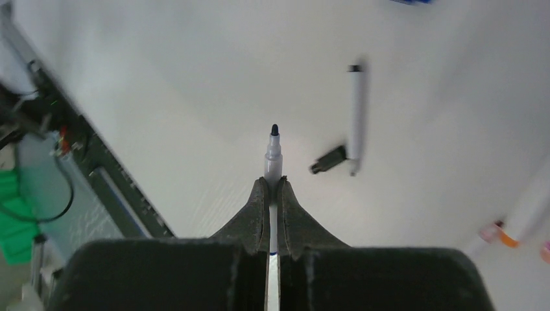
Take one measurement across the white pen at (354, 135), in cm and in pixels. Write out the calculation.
True size ≈ 8.6 cm
Edge pixels: (353, 175), (358, 65)
Size in pixels = √((358 − 353)² + (175 − 65)²) = 110 px
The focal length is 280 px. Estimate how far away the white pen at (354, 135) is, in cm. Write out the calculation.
Depth = focal length × true size / size in pixels = 280 × 8.6 / 110 = 21.9 cm
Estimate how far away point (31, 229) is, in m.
0.773
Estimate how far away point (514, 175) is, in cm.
17.2
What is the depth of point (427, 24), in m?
0.180
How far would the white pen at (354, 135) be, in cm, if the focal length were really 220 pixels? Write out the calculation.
Depth = focal length × true size / size in pixels = 220 × 8.6 / 110 = 17.2 cm
